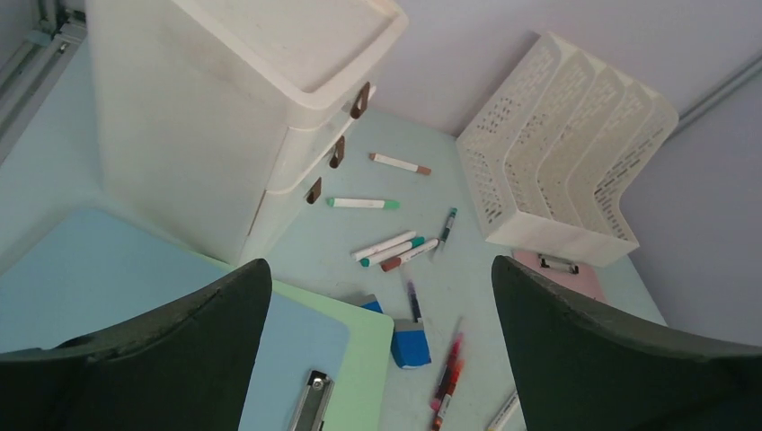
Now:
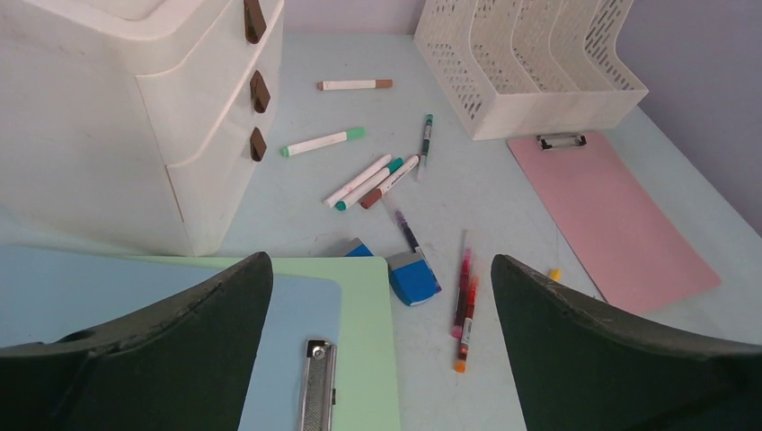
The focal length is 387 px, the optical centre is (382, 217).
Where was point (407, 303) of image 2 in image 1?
[400, 365]
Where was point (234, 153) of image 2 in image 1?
[302, 193]
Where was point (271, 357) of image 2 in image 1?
[277, 375]
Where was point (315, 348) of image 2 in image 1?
[316, 379]
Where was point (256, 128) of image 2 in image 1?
[320, 178]
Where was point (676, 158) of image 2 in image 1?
[651, 310]
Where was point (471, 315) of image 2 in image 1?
[451, 393]
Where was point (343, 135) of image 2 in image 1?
[381, 203]
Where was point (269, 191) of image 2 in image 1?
[309, 231]
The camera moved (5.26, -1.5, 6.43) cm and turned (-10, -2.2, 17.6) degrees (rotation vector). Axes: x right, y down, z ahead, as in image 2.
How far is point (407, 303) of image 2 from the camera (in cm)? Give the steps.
Same point in image 1: (400, 365)
Lens distortion: small
With the camera's turn undone = (400, 365) rotated by (10, 2.2, -17.6) degrees = (446, 279)
Disparity in x = 446 - 407 = 39 px
Pixels from centre = 446 - 382 = 64 px
Depth = (focal length * move right - pixels from centre * move ahead) / disparity = (387 * 5.26 - 64 * 6.43) / 39 = (2035.62 - 411.52) / 39 = 1624.1 / 39 = 41.6 cm
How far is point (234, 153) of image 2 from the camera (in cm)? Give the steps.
Same point in image 1: (302, 193)
Lens distortion: small
With the camera's turn undone = (302, 193) rotated by (10, 2.2, -17.6) degrees = (302, 149)
Disparity in x = 302 - 234 = 68 px
Pixels from centre = 302 - 382 = -80 px
Depth = (focal length * move right - pixels from centre * move ahead) / disparity = (387 * 5.26 - (-80) * 6.43) / 68 = (2035.62 - (-514.4)) / 68 = 2550.02 / 68 = 37.5 cm
